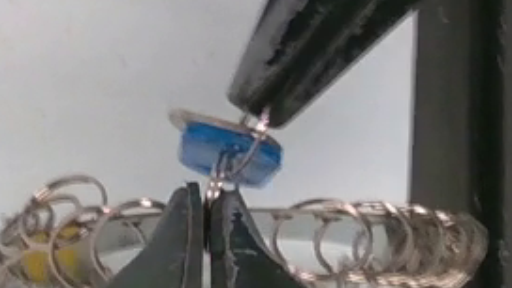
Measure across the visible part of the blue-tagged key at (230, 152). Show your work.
Actual size ~ 2.2 cm
Edge pixels: (181, 140), (278, 164)
Size in the image = sqrt((278 - 181)**2 + (164 - 140)**2) = 100 px
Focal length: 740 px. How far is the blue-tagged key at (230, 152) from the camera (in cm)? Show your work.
Distance = focal length * actual size / size in the image = 740 * 2.2 / 100 = 16.3 cm
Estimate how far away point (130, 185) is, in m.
0.31
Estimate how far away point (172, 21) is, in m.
0.34
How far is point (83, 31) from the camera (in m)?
0.33
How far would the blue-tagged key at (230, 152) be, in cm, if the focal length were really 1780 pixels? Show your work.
Distance = focal length * actual size / size in the image = 1780 * 2.2 / 100 = 39.2 cm
